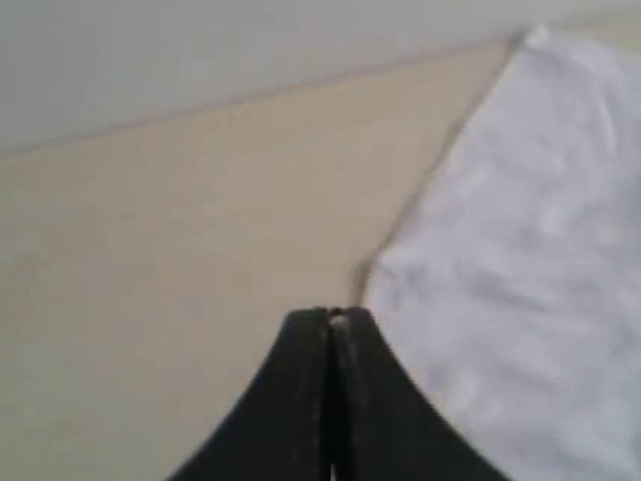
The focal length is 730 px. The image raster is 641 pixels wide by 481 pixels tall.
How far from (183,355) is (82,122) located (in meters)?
0.184

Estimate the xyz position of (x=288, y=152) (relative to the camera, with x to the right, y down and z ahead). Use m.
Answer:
(-0.021, -0.059, 0.485)

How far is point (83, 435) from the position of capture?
0.402 meters

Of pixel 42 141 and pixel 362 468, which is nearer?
pixel 362 468

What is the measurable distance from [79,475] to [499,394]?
21.8 cm

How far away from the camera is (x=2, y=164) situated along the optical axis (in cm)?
51.5

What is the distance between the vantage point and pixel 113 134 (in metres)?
0.514

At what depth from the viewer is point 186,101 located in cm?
49.7

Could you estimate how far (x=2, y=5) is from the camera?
395mm

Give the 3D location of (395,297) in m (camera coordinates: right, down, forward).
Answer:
(0.042, 0.032, 0.416)

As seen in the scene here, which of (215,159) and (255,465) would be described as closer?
(255,465)

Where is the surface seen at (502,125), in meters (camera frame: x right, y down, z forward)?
(0.118, -0.075, 0.470)

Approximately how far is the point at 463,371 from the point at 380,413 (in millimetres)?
313

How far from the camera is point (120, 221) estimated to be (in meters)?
0.473

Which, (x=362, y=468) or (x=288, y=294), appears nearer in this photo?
(x=362, y=468)

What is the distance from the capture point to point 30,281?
45.9 cm

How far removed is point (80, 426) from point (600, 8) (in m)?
0.427

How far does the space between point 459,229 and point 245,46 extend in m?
0.179

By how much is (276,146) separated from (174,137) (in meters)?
0.075

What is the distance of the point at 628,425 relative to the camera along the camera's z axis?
361 millimetres

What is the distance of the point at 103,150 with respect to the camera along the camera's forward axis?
1.666 feet
